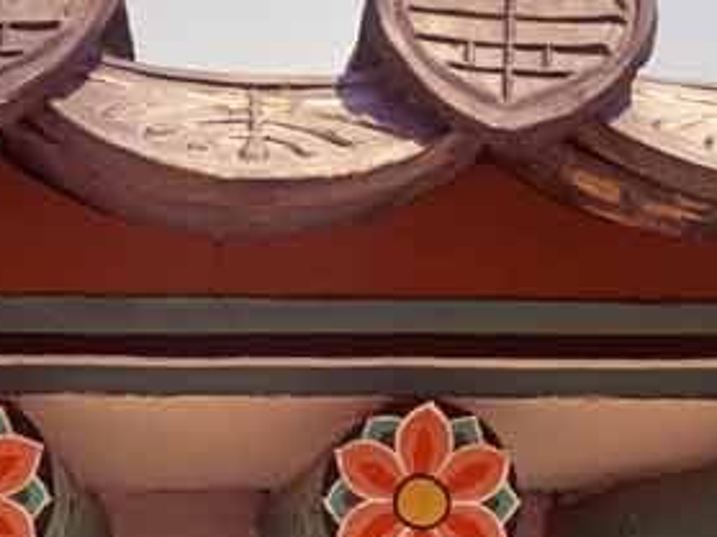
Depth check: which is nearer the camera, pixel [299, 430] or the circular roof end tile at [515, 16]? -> the circular roof end tile at [515, 16]
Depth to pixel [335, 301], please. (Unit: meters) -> 1.21 m
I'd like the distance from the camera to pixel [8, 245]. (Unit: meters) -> 1.18 m
